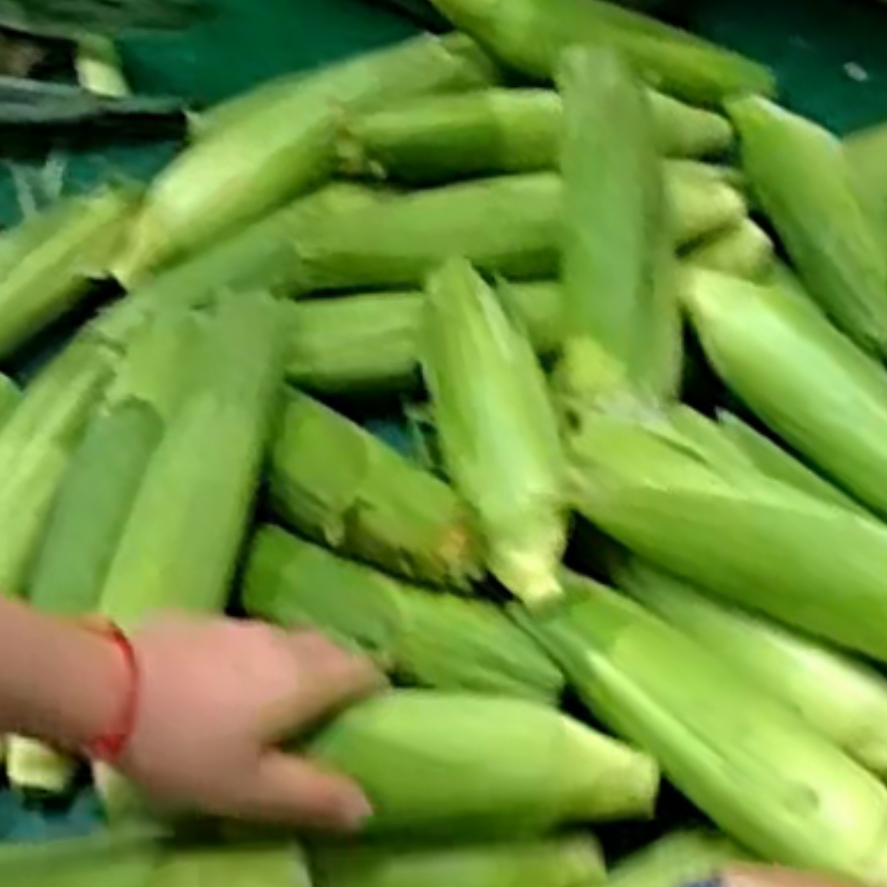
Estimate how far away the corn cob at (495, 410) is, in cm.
75.5
